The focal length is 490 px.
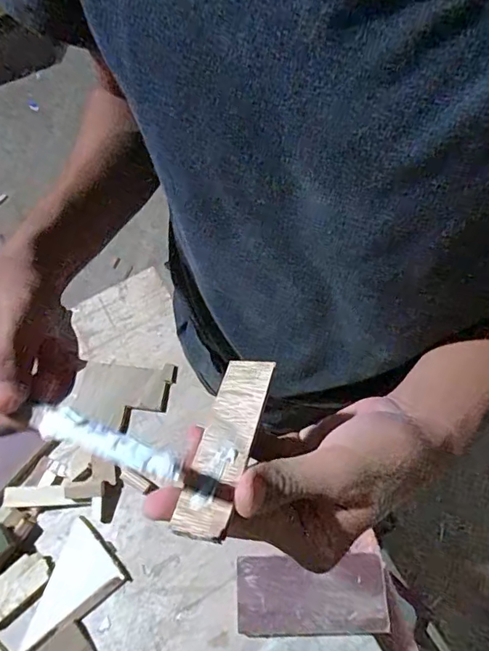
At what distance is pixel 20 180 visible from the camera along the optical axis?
1.964 meters

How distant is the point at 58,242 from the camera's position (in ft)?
1.075

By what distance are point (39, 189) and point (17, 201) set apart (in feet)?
0.355

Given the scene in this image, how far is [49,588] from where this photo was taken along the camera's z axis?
669 mm

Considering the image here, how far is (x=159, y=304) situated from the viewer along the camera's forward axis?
864 millimetres

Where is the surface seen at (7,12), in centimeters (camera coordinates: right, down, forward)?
(-96.4, -127.1, 198.0)

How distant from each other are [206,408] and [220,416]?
527mm

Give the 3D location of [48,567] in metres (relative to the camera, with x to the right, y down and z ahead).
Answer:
(-0.274, 0.339, 0.682)

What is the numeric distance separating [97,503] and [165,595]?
0.158 metres

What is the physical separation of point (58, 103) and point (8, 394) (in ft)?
7.444

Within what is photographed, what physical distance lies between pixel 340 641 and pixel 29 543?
446mm

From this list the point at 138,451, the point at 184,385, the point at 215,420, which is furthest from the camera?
the point at 184,385

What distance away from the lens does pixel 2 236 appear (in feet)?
5.780

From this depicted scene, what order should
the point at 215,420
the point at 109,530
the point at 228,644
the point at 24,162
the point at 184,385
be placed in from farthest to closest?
the point at 24,162
the point at 184,385
the point at 109,530
the point at 228,644
the point at 215,420

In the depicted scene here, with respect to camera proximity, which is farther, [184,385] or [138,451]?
[184,385]

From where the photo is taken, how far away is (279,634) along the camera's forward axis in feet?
2.028

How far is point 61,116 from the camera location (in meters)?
2.127

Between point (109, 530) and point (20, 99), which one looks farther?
point (20, 99)

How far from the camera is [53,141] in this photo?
208.0 centimetres

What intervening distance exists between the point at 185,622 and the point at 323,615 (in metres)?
0.184

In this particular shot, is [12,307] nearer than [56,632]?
Yes

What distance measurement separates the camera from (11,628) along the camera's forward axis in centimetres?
65.1

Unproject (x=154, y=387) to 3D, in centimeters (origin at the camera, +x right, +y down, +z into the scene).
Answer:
(-14.5, 10.1, 79.0)
